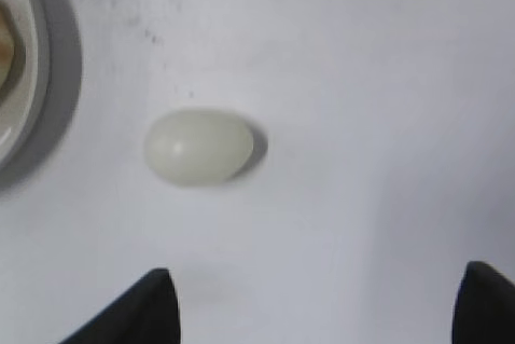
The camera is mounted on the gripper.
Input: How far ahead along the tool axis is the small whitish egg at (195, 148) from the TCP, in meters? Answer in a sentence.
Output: Measured along the approach axis, the fingertips are short of the small whitish egg at (195, 148) by 0.159 meters.
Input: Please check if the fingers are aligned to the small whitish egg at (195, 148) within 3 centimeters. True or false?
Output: false
